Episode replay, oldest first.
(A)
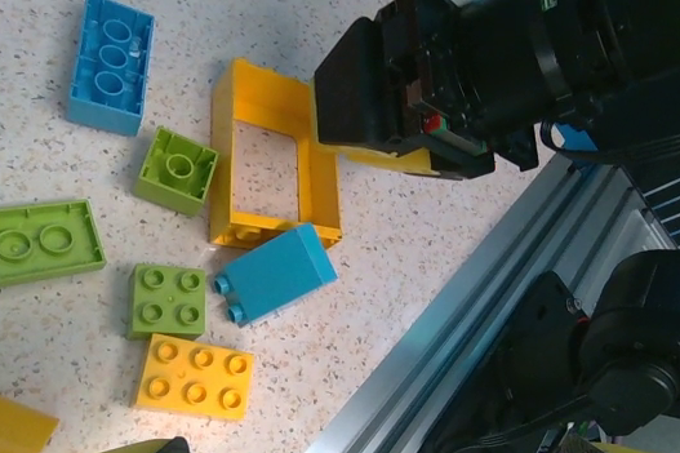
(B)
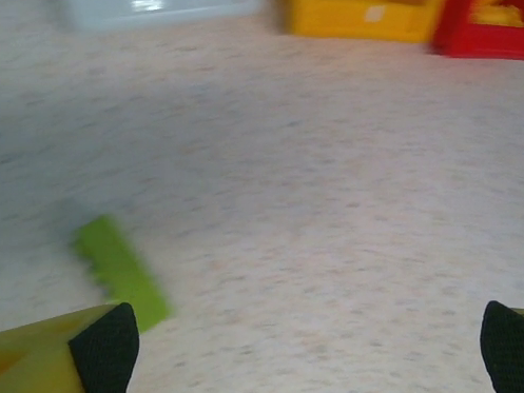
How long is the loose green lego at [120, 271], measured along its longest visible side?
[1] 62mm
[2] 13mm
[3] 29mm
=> 1
